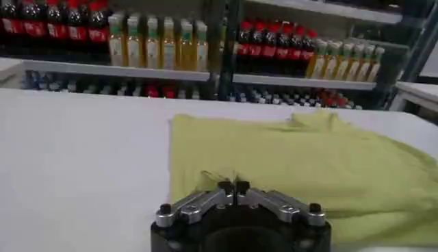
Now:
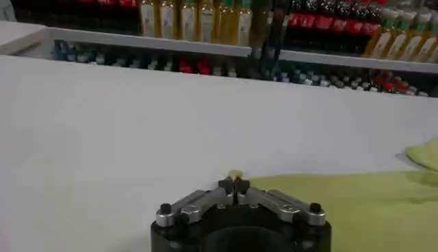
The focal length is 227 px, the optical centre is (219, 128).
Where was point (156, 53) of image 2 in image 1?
[124, 80]
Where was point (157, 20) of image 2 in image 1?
[124, 52]
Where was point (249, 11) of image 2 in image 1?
[205, 43]
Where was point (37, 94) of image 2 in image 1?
[20, 116]
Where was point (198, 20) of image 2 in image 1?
[161, 51]
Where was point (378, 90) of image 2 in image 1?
[322, 105]
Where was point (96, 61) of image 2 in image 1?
[67, 88]
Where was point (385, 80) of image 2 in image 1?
[329, 96]
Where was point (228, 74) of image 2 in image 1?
[192, 97]
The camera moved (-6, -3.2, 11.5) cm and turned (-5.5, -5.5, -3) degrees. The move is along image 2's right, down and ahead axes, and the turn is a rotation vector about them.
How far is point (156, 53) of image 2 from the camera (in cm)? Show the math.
Match in image 1: (124, 80)
Lens distortion: small
Corrected for the turn = (124, 80) rotated by (5.5, 5.5, 3) degrees = (150, 54)
Parallax in x = 150 - 156 = -6 px, too small to triangulate
Estimated depth ≈ 109.0 cm
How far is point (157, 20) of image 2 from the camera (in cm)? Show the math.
Match in image 1: (124, 52)
Lens distortion: small
Corrected for the turn = (124, 52) rotated by (5.5, 5.5, 3) degrees = (150, 26)
Parallax in x = 150 - 157 = -7 px, too small to triangulate
Estimated depth ≈ 84.3 cm
